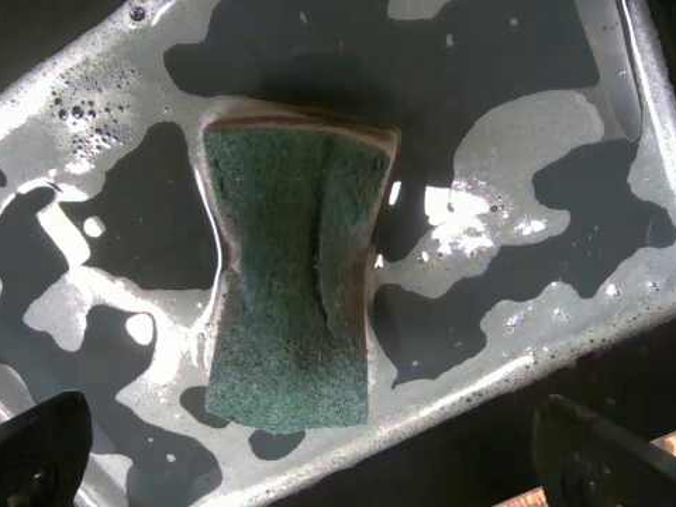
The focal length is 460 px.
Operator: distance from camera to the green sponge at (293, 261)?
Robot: about 123 mm
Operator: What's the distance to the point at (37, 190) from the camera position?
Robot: about 139 mm
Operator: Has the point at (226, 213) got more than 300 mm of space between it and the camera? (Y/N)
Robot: N
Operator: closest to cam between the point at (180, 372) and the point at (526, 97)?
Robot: the point at (526, 97)
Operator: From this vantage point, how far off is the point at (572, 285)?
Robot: about 159 mm
